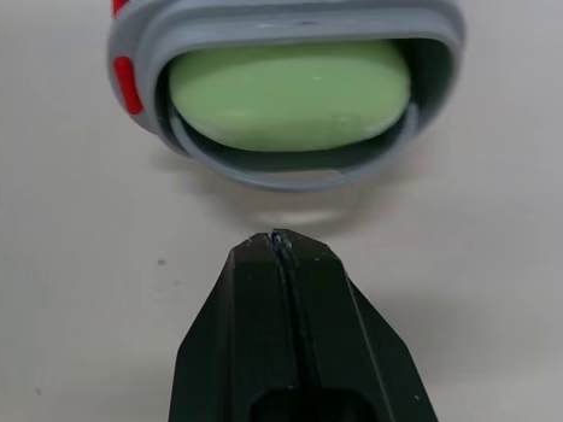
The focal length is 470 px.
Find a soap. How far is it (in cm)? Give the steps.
Location: (301, 97)
Endpoints: (173, 105), (409, 91)
Size in the image = √((409 − 173)² + (105 − 91)²) = 236 px
Physical size ≈ 4.7 cm
Distance = focal length × physical size / size in the image = 470 × 4.7 / 236 = 9.4 cm
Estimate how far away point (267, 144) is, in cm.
9.3
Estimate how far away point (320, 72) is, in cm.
8.8
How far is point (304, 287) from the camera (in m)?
0.068
